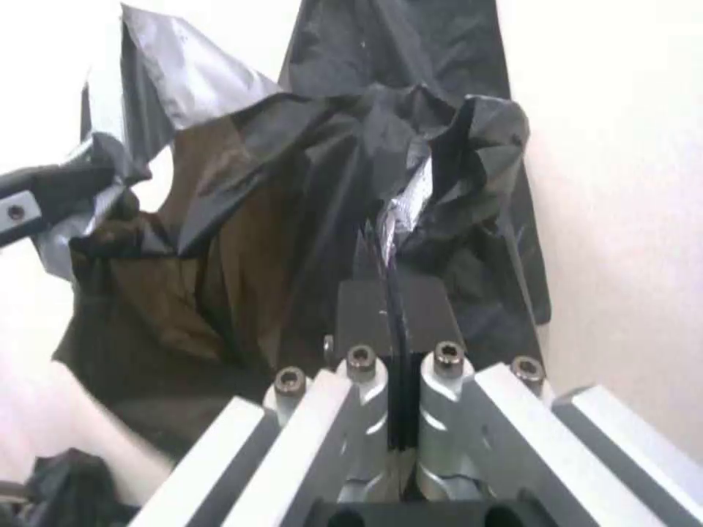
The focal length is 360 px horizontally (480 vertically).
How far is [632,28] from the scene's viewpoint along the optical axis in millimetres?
307

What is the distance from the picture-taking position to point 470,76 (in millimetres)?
360

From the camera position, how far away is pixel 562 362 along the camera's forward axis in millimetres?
434

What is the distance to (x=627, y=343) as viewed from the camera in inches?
15.73

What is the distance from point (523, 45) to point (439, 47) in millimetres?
80

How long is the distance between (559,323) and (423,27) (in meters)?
0.30

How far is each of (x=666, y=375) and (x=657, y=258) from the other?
11.2cm

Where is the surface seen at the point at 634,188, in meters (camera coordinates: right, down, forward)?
(0.276, -0.055, 0.347)

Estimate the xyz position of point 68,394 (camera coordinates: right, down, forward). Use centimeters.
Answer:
(-58.1, 20.0, 71.2)

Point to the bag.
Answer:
(241, 213)

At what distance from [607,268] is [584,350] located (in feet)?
0.27

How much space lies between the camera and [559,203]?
0.38m

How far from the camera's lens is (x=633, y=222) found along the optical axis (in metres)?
0.36

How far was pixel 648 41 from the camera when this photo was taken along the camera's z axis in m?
0.31

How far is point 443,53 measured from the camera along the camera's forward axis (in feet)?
1.20
